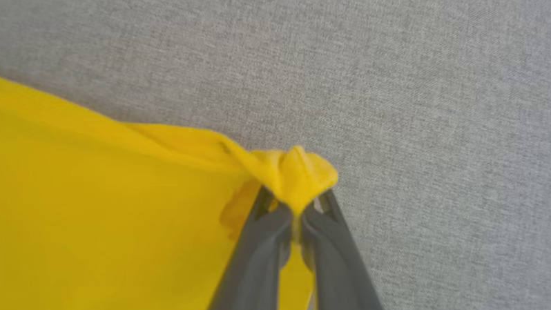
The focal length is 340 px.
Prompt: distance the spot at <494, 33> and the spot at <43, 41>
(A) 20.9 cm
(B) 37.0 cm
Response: (A) 20.9 cm

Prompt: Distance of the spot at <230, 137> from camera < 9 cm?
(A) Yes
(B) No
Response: (B) No

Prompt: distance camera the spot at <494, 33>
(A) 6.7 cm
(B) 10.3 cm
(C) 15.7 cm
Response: (C) 15.7 cm

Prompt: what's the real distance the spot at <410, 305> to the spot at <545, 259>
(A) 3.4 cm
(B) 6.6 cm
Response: (B) 6.6 cm

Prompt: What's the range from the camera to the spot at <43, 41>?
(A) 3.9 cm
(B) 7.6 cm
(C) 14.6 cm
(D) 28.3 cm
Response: (C) 14.6 cm

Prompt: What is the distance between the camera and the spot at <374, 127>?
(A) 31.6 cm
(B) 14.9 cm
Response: (B) 14.9 cm

